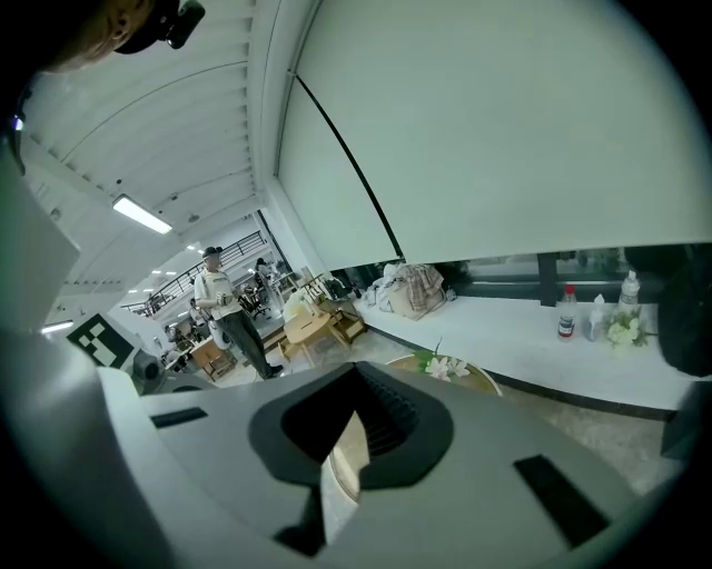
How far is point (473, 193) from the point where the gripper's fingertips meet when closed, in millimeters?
811

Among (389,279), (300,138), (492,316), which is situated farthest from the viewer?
(300,138)

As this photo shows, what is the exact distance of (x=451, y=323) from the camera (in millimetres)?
848

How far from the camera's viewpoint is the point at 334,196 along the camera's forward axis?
1.448m

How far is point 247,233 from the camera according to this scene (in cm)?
423.4

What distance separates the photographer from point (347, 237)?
1.633 meters

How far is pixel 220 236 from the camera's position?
12.866ft

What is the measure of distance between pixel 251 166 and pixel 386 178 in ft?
8.680

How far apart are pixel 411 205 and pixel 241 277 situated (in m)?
5.028

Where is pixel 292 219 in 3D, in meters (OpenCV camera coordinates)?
(-1.006, -0.989, 2.527)

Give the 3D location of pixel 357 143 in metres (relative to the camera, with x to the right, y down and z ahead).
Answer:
(0.020, -0.880, 0.905)

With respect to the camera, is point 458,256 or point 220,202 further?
point 220,202

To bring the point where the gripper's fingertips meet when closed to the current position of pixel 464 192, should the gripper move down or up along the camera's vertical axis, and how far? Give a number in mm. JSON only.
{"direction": "up", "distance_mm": 437}

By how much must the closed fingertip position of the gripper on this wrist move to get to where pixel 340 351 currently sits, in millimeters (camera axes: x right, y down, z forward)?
(-149, 760, 1727)

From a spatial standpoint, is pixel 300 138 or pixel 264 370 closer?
pixel 300 138

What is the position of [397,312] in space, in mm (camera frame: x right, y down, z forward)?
(314, 234, 1191)

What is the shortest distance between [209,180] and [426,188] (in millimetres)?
3021

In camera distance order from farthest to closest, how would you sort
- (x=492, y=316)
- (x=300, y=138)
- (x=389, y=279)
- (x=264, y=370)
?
1. (x=264, y=370)
2. (x=300, y=138)
3. (x=389, y=279)
4. (x=492, y=316)

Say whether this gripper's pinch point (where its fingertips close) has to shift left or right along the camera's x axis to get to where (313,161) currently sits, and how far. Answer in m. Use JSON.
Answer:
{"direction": "left", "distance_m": 0.390}

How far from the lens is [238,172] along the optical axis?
217.6cm

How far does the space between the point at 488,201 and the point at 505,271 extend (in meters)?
0.521

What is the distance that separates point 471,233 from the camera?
26.72 inches

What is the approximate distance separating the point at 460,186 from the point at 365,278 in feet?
4.836

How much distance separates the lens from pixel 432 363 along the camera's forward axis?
0.455 meters

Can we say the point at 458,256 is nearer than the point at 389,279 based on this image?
Yes

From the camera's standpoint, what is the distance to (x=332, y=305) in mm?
1830

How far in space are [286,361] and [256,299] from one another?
3.348 meters
